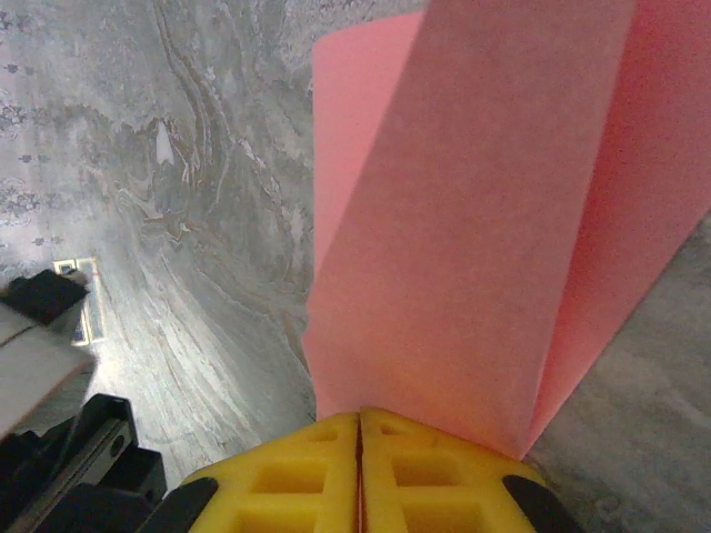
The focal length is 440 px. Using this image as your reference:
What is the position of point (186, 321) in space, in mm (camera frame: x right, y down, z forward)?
(-76, 24, 193)

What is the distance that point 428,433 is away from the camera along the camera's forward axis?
0.08 metres

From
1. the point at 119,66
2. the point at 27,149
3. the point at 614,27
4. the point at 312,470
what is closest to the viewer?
the point at 614,27

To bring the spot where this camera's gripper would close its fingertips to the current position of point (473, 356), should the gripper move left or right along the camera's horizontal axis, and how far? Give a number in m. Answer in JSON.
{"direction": "right", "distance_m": 0.019}

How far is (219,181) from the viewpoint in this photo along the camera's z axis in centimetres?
14.5

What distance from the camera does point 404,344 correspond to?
8.3 centimetres

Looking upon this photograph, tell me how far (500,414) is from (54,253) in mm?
680

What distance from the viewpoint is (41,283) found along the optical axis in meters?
0.08

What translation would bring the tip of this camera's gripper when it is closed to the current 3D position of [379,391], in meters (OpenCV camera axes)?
(0.004, -0.009, -0.002)

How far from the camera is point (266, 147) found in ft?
0.39

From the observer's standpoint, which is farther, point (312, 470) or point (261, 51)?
point (261, 51)

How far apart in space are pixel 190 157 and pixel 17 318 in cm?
11.0

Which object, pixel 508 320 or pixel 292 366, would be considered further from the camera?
pixel 292 366

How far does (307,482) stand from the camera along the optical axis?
2.86 inches

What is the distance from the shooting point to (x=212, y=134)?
0.14 metres

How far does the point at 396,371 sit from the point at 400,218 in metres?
0.03

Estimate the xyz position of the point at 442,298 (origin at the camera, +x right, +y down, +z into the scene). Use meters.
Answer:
(0.015, 0.005, 0.075)

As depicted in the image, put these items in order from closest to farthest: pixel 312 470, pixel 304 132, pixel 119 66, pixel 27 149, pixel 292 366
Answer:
pixel 312 470, pixel 304 132, pixel 292 366, pixel 119 66, pixel 27 149

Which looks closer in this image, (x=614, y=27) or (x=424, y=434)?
(x=614, y=27)

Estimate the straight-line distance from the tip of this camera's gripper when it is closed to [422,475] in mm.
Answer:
23

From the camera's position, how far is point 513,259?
6.4cm

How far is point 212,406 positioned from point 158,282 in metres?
0.07

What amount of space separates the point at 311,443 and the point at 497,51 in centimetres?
6.9

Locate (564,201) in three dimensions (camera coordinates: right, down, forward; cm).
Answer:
(2.8, -0.9, 5.8)

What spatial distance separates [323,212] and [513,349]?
0.05 m

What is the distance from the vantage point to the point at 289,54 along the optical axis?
0.10 m

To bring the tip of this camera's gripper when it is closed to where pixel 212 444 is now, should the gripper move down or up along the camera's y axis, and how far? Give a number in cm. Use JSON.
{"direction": "down", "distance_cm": 4.3}
